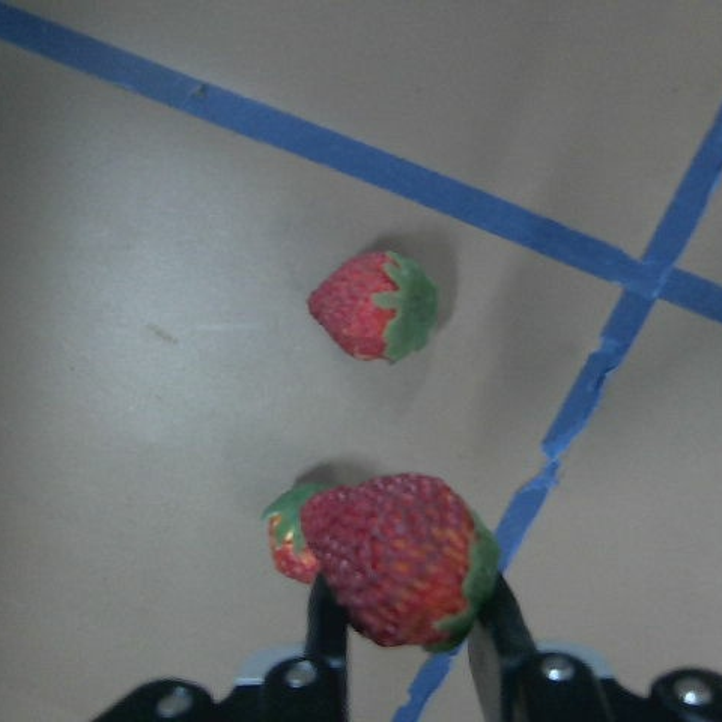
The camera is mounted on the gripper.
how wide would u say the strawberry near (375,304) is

About 1.2 inches, judging by the image.

